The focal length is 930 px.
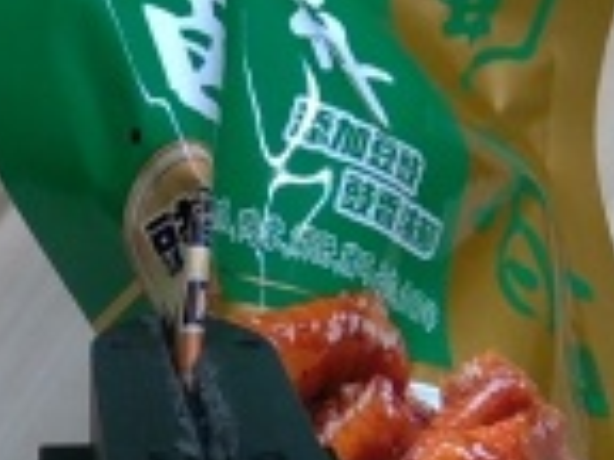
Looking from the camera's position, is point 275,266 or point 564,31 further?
point 564,31

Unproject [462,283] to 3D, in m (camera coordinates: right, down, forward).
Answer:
(0.023, 0.009, 0.155)

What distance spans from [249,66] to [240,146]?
1.1 cm

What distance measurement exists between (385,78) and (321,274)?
0.104 feet

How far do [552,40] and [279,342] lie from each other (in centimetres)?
8.9

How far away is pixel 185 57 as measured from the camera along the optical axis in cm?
11.6

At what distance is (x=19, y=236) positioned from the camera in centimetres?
22.6

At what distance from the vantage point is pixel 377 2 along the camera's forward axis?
15.4 centimetres

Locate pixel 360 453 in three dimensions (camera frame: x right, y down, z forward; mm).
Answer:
(6, 27, 113)

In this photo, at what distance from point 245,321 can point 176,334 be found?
0.049 feet

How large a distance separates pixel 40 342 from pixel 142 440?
13.7cm

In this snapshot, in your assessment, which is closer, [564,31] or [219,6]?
[219,6]

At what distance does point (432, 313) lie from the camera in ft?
0.483

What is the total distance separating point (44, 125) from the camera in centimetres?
11.7

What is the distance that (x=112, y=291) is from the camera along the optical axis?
0.429 ft

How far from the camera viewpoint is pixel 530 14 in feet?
0.573

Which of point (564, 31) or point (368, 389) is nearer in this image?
point (368, 389)

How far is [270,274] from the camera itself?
123 millimetres

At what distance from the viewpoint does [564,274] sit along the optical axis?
17.7 centimetres

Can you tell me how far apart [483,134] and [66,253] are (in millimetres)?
75

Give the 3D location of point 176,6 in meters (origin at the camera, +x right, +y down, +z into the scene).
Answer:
(-0.016, -0.027, 0.117)
